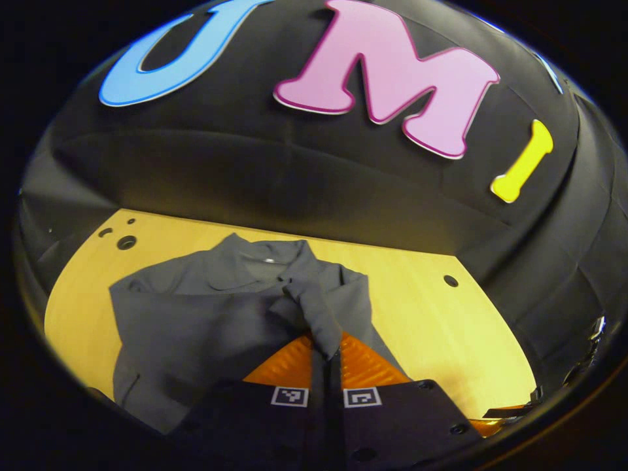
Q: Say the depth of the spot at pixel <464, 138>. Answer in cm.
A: 26.8 centimetres.
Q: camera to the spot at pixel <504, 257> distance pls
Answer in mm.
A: 568 millimetres.
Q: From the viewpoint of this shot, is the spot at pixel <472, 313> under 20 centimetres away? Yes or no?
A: No.
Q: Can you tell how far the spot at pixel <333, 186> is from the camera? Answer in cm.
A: 37.6 centimetres.
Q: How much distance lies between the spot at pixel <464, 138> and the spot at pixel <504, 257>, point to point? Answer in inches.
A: 25.1 inches.
